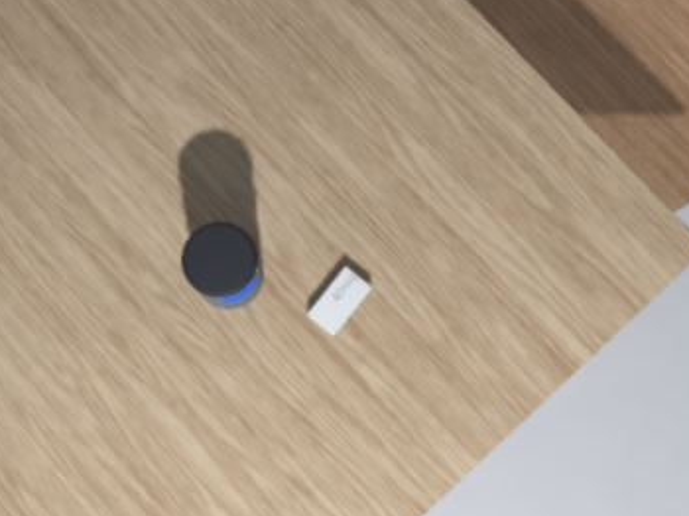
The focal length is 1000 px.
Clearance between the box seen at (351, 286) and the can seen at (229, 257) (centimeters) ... 5.2
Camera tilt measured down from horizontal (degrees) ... 82
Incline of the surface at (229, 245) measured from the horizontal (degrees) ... 0
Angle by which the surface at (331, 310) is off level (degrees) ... 0
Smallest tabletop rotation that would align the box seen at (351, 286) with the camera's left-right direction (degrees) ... 52
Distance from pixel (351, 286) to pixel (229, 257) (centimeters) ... 15.0
